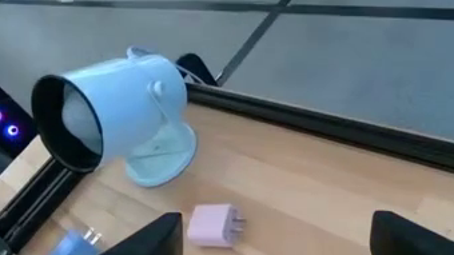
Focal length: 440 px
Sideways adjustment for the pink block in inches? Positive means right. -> -1.5
